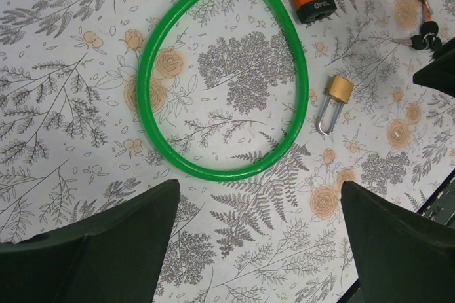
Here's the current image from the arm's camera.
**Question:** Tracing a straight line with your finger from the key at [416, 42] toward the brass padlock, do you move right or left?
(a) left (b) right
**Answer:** a

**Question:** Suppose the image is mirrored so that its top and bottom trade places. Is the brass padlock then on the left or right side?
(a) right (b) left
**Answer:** a

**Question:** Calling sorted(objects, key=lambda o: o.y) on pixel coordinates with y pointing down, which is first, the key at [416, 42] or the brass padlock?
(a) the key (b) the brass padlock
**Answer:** a

